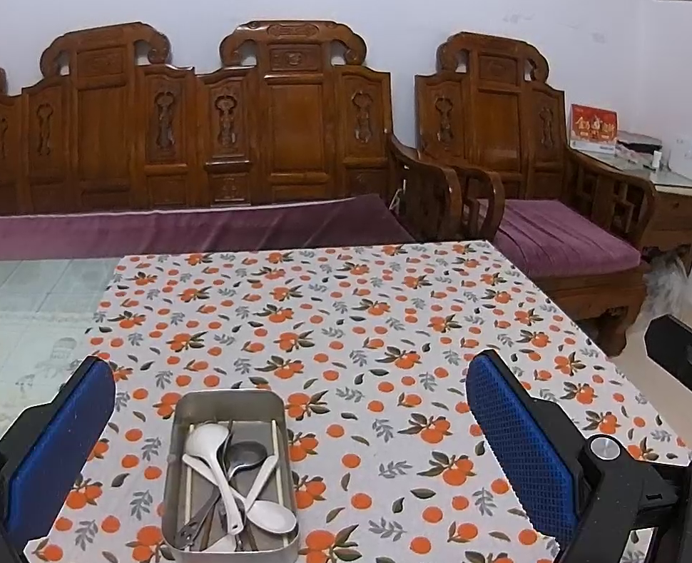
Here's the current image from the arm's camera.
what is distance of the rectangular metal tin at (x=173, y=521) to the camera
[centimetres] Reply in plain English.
The z-distance from the camera to the rectangular metal tin at (x=173, y=521) is 36.0 cm.

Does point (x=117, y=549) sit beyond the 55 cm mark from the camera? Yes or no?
no

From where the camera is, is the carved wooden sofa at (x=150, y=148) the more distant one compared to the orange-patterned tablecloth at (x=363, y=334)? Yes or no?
yes

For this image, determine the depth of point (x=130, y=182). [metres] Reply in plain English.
In camera coordinates, point (x=130, y=182) has a depth of 1.388 m.

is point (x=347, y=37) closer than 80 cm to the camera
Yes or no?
no

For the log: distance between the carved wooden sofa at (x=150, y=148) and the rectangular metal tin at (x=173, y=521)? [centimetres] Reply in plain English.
As the crow flies, the carved wooden sofa at (x=150, y=148) to the rectangular metal tin at (x=173, y=521) is 134.0 cm.

